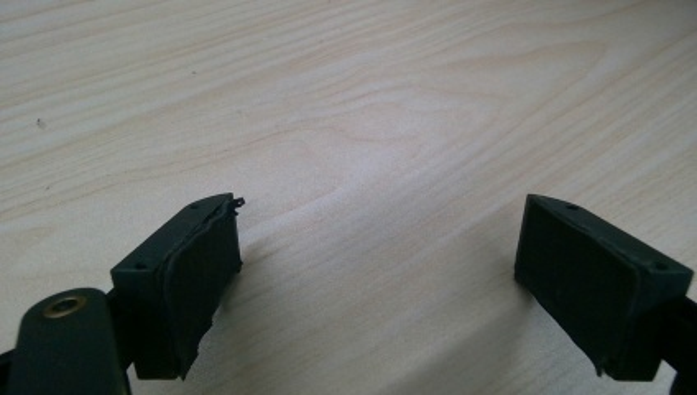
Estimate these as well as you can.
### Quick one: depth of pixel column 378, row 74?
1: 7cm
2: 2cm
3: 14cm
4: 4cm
3: 14cm

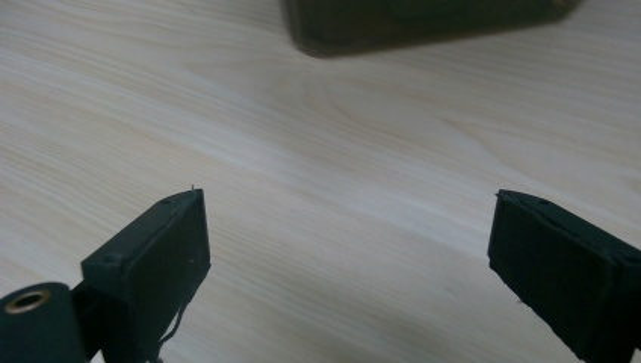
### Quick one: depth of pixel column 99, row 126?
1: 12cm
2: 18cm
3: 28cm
2: 18cm

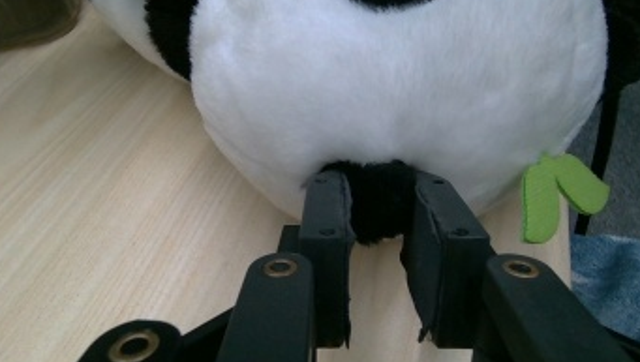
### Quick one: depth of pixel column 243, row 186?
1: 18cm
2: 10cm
1: 18cm

